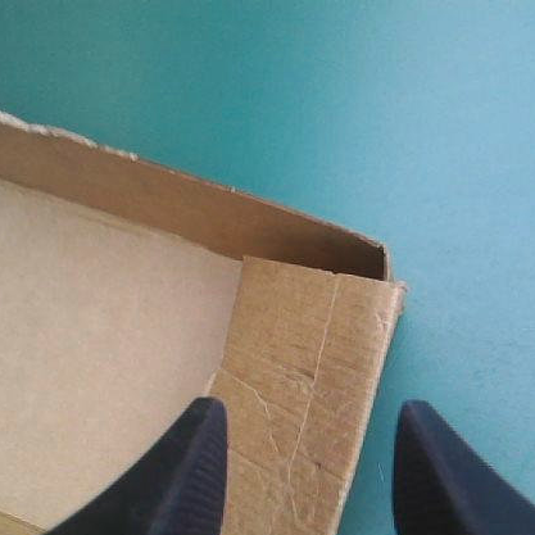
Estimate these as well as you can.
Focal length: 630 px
Q1. The brown cut-board box @ (108,288) closer than 50 centimetres to the fingertips? Answer in JSON.
A1. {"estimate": true}

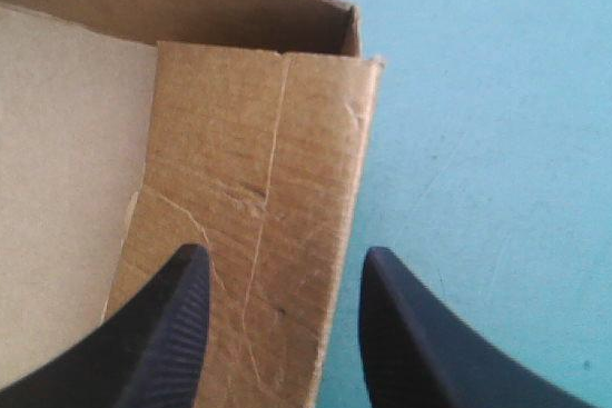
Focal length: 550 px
Q2. The brown cut-board box @ (82,156) closer than 7.8 centimetres to the fingertips? Answer in JSON.
A2. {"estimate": false}

